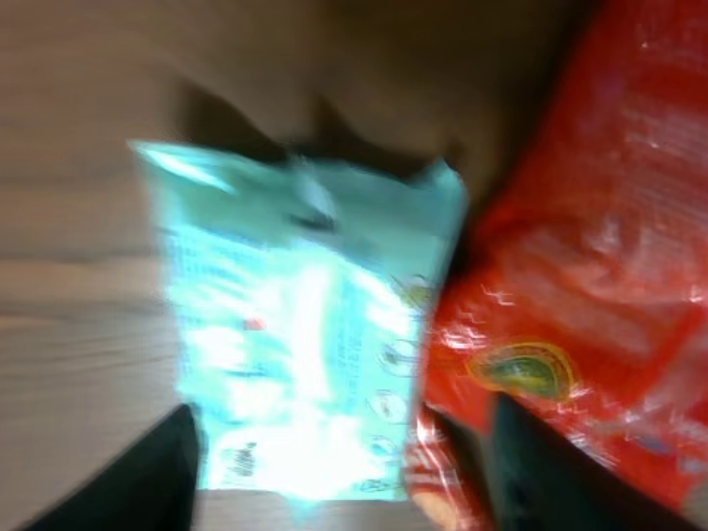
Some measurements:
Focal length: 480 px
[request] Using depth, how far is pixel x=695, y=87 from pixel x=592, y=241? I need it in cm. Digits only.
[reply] 3.8
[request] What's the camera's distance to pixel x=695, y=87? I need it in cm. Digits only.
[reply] 10.5
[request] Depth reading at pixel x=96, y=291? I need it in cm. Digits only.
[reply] 15.3
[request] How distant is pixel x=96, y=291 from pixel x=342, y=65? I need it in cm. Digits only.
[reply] 10.6
